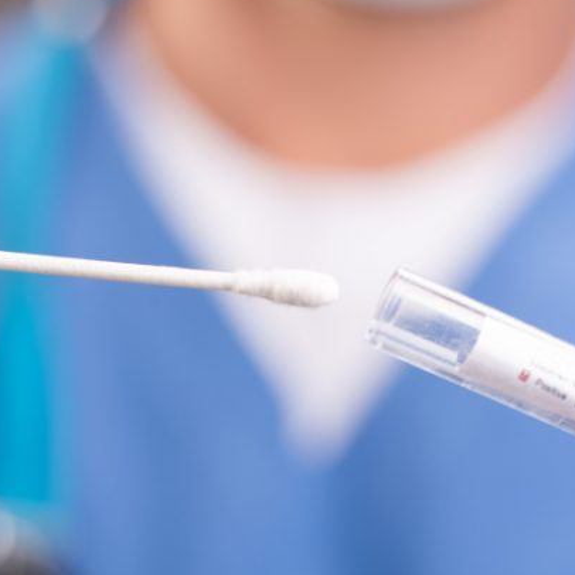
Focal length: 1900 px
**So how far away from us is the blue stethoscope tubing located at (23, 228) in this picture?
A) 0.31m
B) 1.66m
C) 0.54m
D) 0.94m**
C) 0.54m

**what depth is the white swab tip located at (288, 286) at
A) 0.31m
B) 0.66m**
A) 0.31m

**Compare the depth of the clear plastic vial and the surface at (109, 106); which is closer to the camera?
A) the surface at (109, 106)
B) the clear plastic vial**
B) the clear plastic vial

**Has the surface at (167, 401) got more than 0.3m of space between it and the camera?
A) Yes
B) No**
A) Yes

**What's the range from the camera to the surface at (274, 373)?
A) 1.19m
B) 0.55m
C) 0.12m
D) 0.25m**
B) 0.55m

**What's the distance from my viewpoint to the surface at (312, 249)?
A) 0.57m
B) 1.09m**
A) 0.57m

